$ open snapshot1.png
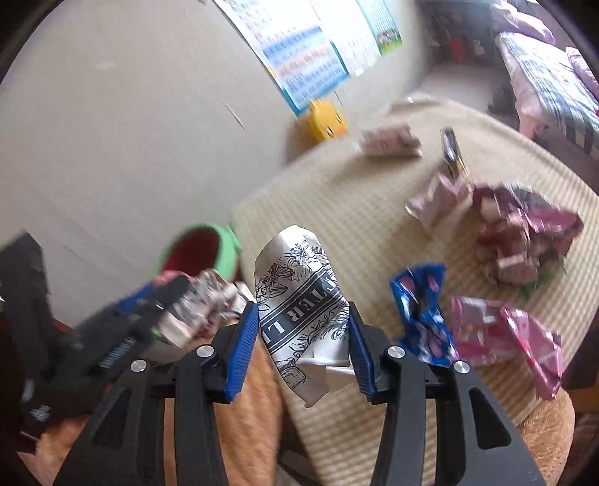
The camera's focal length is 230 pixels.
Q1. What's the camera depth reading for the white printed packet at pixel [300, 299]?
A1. 0.118 m.

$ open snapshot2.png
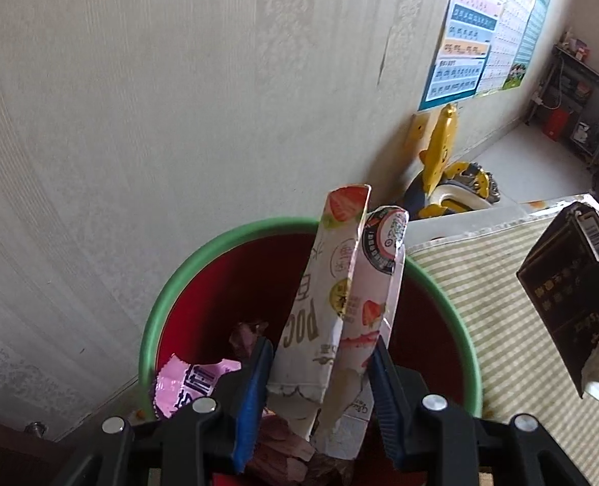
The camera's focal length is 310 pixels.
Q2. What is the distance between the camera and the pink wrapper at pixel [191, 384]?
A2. 0.186 m.

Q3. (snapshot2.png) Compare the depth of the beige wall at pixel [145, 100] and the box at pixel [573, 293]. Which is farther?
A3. The beige wall.

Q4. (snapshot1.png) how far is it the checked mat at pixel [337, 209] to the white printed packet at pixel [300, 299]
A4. 0.231 m.

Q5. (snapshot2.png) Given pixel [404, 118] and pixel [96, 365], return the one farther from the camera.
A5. Pixel [404, 118].

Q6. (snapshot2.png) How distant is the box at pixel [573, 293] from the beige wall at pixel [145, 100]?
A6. 0.354 m.

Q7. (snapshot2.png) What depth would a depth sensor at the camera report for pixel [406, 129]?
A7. 0.672 m.

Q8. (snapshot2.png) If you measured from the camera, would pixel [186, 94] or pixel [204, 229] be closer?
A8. Pixel [186, 94].

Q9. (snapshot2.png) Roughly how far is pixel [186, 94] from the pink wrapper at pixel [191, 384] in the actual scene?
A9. 0.272 m.

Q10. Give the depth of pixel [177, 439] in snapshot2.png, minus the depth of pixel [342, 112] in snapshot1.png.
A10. -0.794 m.

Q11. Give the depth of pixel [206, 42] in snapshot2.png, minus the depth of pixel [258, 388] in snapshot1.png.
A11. 0.040 m.

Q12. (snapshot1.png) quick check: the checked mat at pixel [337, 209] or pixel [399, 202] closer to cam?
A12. Pixel [399, 202].

